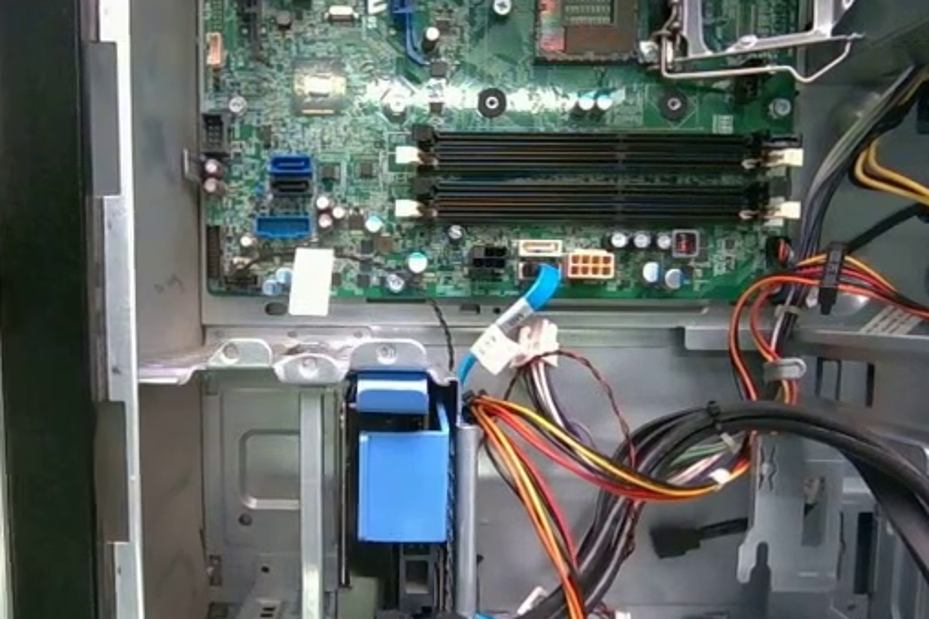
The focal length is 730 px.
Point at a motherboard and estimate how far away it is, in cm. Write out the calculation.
Location: (444, 108)
Endpoints: (202, 108), (792, 108)
Size in the image = 792 − 202 = 590 px
Physical size ≈ 24.5 cm
Depth = focal length × physical size ÷ size in the image = 730 × 24.5 ÷ 590 = 30.3 cm
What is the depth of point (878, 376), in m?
0.249
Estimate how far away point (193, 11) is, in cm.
29.5
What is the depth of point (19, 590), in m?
0.157
